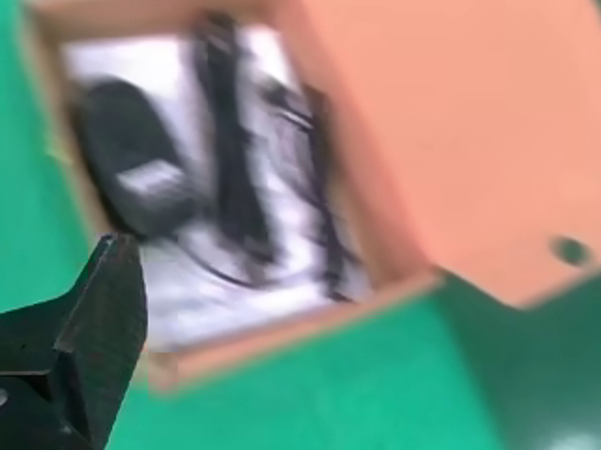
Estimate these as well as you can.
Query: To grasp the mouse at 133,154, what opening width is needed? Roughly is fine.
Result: around 51 mm
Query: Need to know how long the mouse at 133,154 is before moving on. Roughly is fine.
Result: around 107 mm
